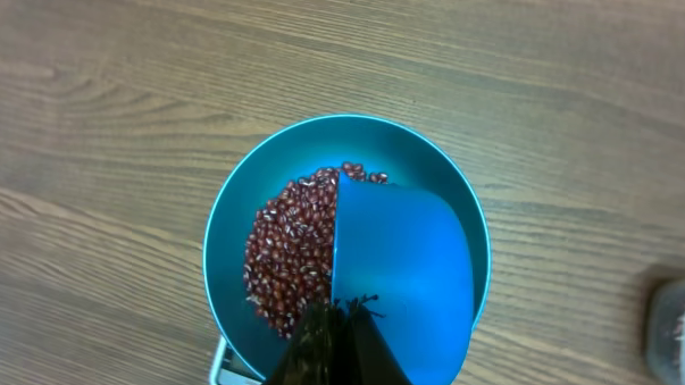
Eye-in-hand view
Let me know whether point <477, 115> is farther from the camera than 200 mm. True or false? True
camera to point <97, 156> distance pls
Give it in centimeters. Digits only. 33.9
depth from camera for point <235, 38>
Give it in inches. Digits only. 13.8
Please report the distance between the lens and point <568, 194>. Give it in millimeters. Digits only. 311
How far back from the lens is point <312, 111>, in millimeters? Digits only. 335
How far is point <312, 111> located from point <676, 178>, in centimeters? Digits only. 31.9
